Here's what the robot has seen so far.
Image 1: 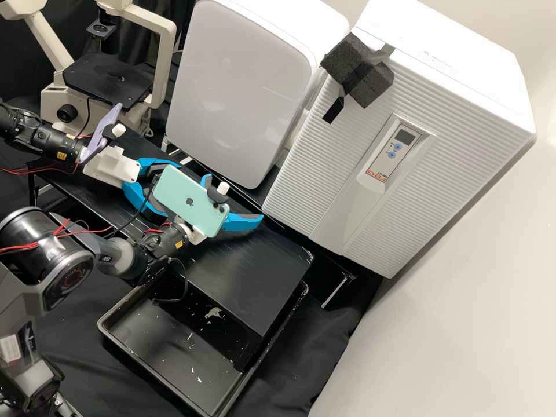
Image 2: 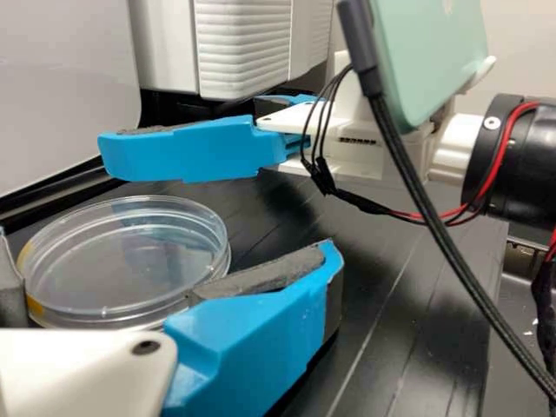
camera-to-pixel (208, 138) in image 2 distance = 21.4 cm
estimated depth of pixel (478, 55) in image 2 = 18.8 cm
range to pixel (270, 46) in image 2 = 38.5 cm
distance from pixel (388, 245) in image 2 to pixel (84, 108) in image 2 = 23.4 cm
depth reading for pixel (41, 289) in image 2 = 16.6 cm
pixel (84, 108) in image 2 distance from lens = 28.8 cm
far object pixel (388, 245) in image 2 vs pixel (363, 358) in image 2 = pixel (388, 245) in image 2
